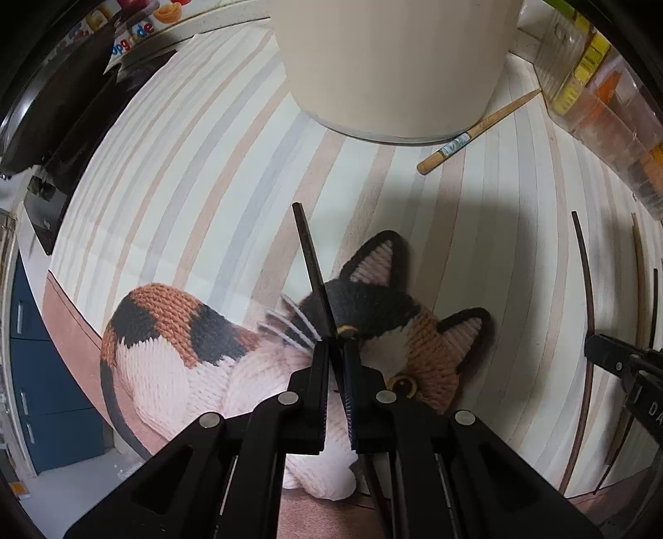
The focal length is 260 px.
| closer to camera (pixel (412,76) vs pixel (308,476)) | pixel (412,76) |
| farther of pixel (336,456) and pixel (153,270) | pixel (153,270) |
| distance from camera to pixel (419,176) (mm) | 138 |
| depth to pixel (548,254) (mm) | 119 |
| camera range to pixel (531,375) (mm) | 111 |
